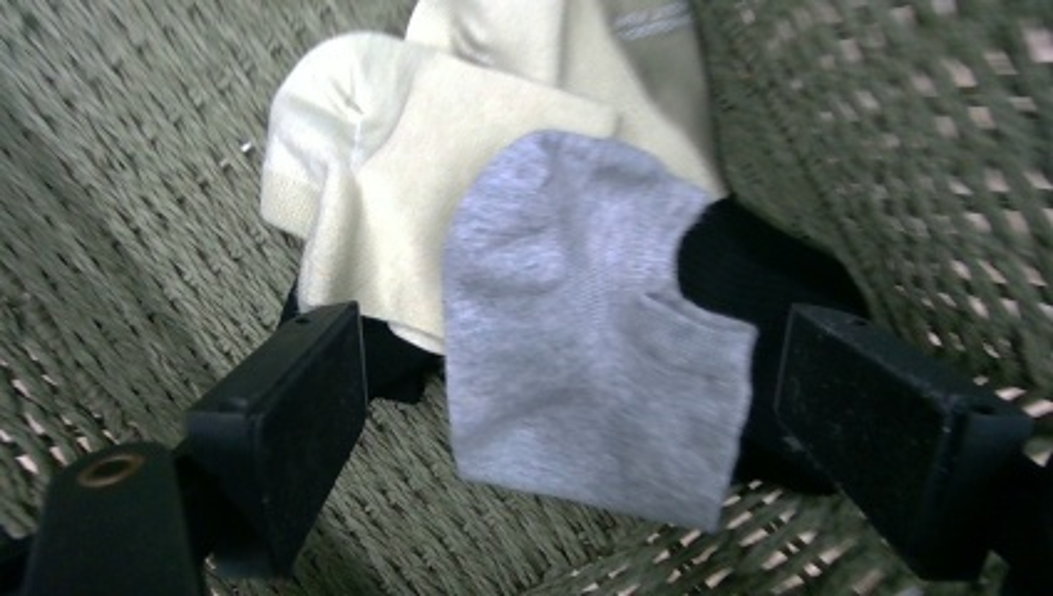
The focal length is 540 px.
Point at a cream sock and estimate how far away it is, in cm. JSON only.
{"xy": [393, 117], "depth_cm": 15.5}
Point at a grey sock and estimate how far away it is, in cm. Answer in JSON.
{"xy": [597, 371], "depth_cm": 14.0}
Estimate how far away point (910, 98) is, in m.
0.129
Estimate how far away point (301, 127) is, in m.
0.163
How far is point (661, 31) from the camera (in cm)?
16.5
